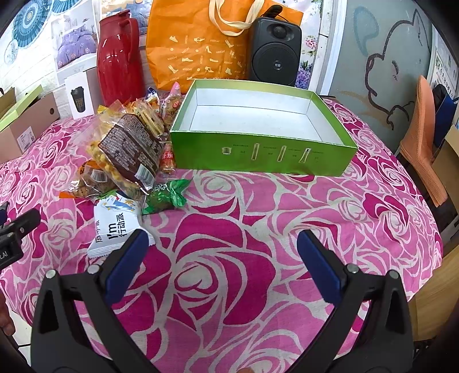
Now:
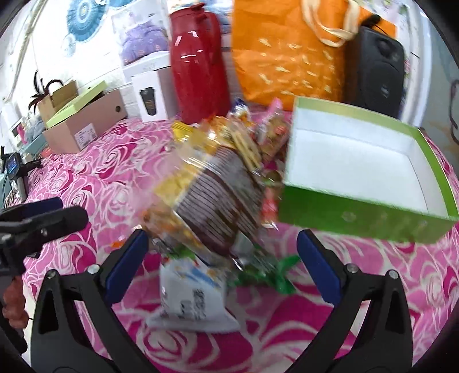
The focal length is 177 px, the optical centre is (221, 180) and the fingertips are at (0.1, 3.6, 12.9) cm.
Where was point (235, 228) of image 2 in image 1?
[136, 161]
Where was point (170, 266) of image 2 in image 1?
[99, 203]
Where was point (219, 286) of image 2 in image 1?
[134, 210]
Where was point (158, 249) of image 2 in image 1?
[91, 196]
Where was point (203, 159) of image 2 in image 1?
[114, 120]
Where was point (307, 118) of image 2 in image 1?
[204, 95]
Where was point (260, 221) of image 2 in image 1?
[161, 166]
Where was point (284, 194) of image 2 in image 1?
[172, 141]
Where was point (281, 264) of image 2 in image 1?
[172, 182]
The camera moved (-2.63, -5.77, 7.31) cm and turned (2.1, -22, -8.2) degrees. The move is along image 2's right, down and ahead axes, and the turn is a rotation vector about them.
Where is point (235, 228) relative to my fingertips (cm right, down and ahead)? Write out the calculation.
Same point in image 1: (136, 161)
Lens distortion: too large to triangulate
Depth ≈ 12.6 cm
Right of the camera = (x - centre x) * depth / focal length = (235 - 221) * 12.6 / 177 = 1.0 cm
Down from the camera = (y - centre y) * depth / focal length = (228 - 180) * 12.6 / 177 = 3.4 cm
Offset = (right, down, depth) - fingertips = (1.0, 3.4, 12.6) - (0.1, 3.6, 12.9) = (0.9, -0.2, -0.3) cm
Would closing now pinch that exact spot? yes
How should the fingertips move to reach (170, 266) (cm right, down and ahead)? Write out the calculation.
Same point in image 1: (99, 203)
Lens distortion: too large to triangulate
Depth ≈ 14.2 cm
Right of the camera ≈ -4.6 cm
Down from the camera ≈ 7.7 cm
Offset = (right, down, depth) - fingertips = (-4.6, 7.7, 14.2) - (0.1, 3.6, 12.9) = (-4.7, 4.1, 1.3) cm
Would closing now pinch that exact spot? no
